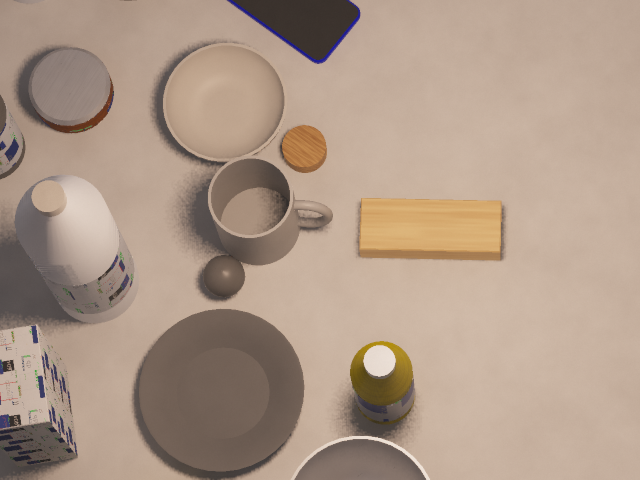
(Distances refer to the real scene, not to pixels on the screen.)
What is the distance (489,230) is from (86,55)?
45.5 cm

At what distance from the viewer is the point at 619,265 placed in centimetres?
262.3

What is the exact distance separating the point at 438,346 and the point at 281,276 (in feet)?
0.575

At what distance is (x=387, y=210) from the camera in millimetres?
2616

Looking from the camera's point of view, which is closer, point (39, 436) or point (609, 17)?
point (39, 436)

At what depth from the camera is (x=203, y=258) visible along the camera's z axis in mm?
2650

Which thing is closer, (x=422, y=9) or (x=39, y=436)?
(x=39, y=436)

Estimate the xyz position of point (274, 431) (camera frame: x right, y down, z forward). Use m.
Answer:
(-0.045, 0.190, 2.584)

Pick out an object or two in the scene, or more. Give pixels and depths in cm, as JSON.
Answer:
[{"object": "can", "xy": [71, 90], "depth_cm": 266.9}, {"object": "bottle", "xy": [77, 248], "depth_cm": 240.4}]

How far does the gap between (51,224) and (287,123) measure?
0.389m

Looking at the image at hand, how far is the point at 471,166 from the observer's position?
2659 mm

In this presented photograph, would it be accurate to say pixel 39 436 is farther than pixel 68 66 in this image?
No

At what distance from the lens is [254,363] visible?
2.614 m

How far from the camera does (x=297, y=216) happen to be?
8.569ft

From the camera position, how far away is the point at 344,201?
2657 millimetres

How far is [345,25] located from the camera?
2699 millimetres

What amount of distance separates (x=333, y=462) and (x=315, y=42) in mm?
446

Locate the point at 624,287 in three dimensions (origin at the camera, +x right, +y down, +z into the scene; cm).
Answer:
(30.7, 4.8, 261.7)
